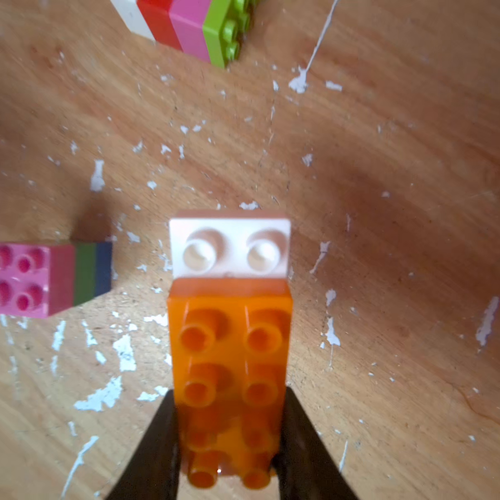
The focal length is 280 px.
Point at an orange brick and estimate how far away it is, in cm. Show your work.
Location: (229, 347)
Endpoints: (228, 474), (230, 278)
Size in pixels = sqrt((230 - 228)^2 + (474 - 278)^2) = 196 px
True size: about 5.5 cm
Distance = focal length * true size / size in pixels = 280 * 5.5 / 196 = 7.9 cm
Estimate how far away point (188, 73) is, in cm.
17.9
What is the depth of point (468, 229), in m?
0.166
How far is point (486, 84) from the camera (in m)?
0.162
